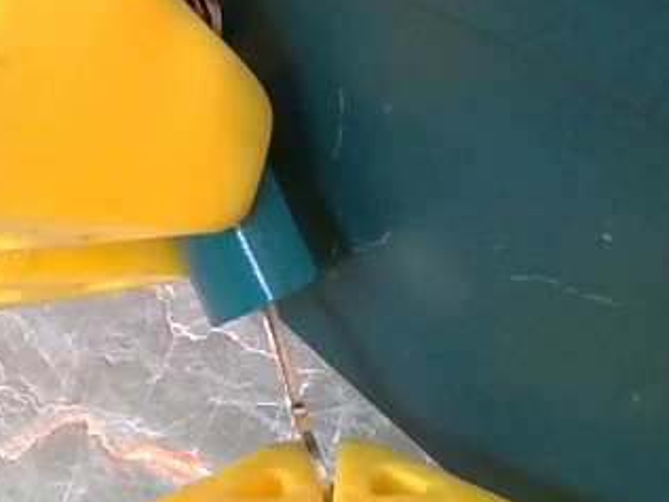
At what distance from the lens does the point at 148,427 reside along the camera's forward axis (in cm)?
19.8

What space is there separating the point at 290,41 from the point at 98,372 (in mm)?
147

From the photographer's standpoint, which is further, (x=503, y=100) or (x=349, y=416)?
(x=349, y=416)

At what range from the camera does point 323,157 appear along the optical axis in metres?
0.091

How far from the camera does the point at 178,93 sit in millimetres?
76

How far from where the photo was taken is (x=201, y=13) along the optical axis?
0.300 ft

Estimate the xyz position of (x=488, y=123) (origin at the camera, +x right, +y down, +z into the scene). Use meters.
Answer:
(0.013, -0.011, 0.068)

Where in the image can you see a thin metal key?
(296, 403)

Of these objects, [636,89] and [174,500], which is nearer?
[636,89]

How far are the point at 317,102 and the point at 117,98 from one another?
0.023 m

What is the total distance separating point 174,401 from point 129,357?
19 mm

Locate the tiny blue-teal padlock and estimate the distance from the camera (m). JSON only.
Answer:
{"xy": [247, 268], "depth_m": 0.088}

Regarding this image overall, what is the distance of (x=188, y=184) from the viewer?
0.078 m

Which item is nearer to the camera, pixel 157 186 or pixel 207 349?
pixel 157 186

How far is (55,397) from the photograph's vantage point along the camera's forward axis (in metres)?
0.213

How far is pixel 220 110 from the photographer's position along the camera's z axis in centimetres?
8.0

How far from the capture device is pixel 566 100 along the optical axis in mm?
60

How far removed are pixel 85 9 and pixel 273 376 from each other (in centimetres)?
13.2

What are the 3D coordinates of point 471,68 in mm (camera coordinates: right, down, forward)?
(11, -15, 67)

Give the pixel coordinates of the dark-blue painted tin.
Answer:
(600,140)
